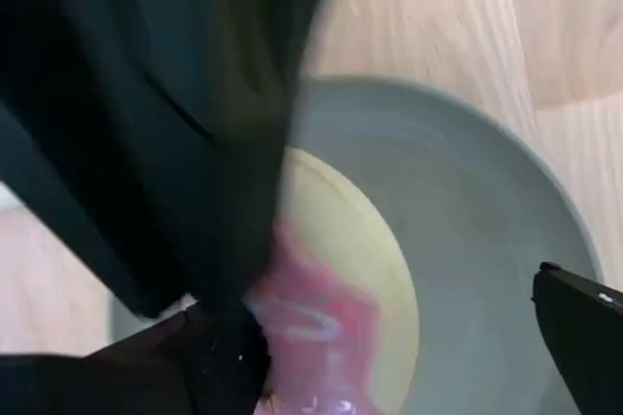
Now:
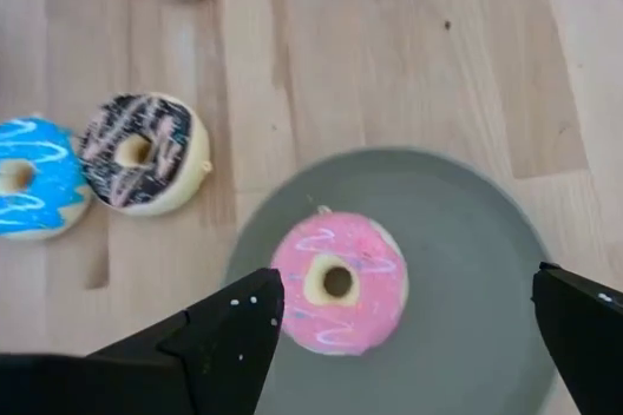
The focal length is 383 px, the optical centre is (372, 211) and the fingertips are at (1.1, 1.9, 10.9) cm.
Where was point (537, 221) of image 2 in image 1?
[567, 169]
